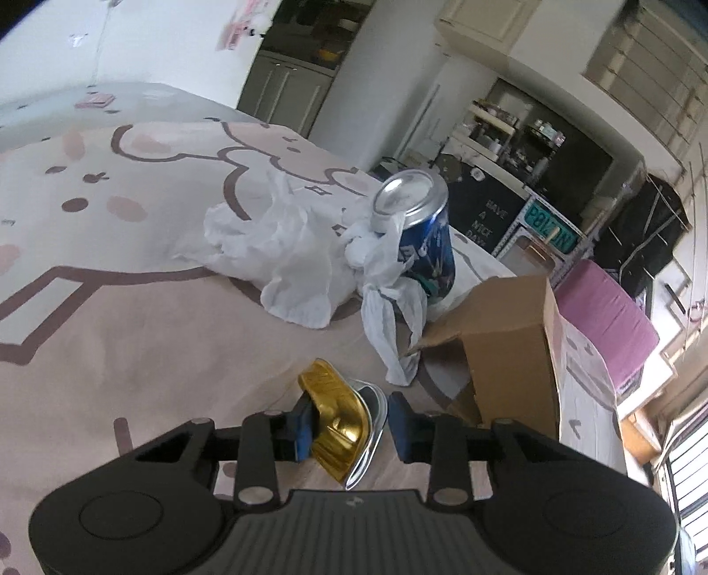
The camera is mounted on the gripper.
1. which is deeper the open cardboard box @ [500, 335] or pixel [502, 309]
Probably pixel [502, 309].
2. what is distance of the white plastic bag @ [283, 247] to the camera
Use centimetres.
It's about 19.3 centimetres away.
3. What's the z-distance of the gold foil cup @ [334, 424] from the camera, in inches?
That's 5.1 inches.
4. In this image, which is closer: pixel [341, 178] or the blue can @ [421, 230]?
The blue can @ [421, 230] is in front.
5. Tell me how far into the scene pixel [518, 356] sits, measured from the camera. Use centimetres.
I'd say 15.7 centimetres.
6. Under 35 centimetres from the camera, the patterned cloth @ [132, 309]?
Yes
